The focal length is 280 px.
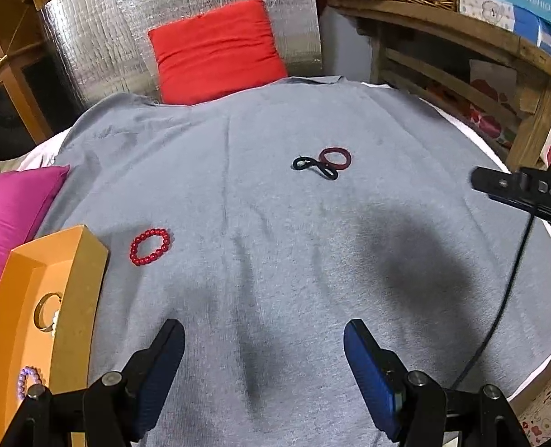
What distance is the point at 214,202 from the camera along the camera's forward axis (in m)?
0.37

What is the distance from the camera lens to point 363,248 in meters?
0.29

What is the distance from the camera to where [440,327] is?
222mm

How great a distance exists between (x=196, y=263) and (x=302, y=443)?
0.733 ft

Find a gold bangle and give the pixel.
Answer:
(46, 311)

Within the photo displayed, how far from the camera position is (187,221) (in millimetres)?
360

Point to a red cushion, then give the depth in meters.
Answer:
(216, 47), 0.748 meters

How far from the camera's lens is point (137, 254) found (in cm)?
33.8

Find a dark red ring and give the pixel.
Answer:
(335, 158)

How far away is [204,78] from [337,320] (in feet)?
2.58

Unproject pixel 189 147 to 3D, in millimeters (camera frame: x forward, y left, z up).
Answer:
(505, 164, 149)

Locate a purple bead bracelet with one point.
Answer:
(29, 379)

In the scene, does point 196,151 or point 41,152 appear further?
point 41,152

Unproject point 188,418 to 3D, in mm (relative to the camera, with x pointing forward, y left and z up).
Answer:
(195, 77, -174)

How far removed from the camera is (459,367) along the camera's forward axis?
0.19m

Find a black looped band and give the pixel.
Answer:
(313, 167)

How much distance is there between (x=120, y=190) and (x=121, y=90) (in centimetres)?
71.6

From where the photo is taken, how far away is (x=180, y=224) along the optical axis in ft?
1.18

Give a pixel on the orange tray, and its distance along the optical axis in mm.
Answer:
[79,298], 256 mm

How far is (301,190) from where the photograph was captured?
368mm

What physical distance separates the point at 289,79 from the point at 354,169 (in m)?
0.49

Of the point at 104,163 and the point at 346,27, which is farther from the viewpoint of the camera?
the point at 346,27

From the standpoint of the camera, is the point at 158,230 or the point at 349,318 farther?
the point at 158,230
